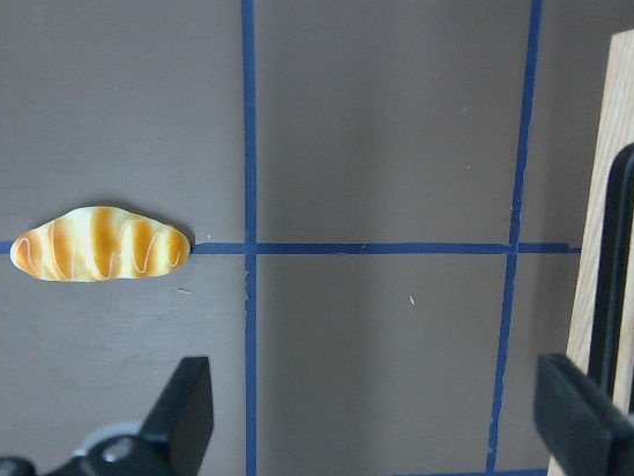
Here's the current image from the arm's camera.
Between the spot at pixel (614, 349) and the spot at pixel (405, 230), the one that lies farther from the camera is the spot at pixel (405, 230).
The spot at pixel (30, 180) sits 44.6 centimeters from the camera.
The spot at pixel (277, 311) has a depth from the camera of 48.9 centimeters.
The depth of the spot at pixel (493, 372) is 52.1 centimeters.
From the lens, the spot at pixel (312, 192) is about 46.8 centimeters away.
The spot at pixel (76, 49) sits 42.7 centimeters from the camera.
